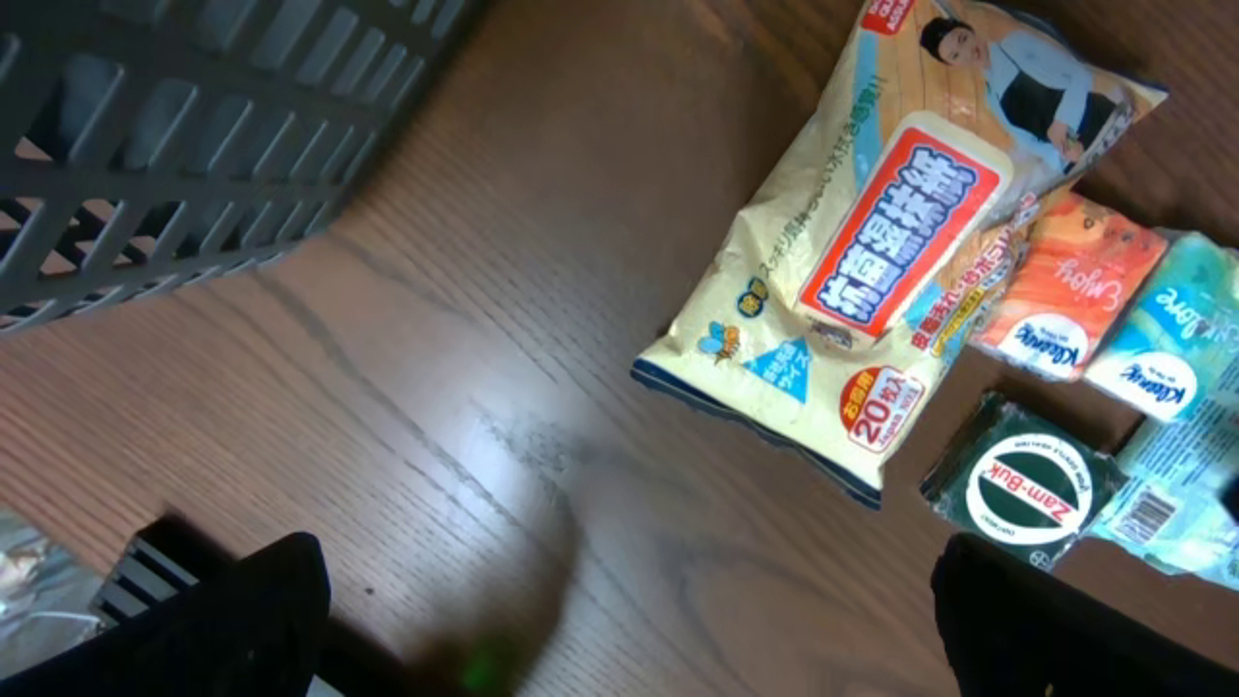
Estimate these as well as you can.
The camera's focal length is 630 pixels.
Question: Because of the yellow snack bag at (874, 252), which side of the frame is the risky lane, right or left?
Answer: right

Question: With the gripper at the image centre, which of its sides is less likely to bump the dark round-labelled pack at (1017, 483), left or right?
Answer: left

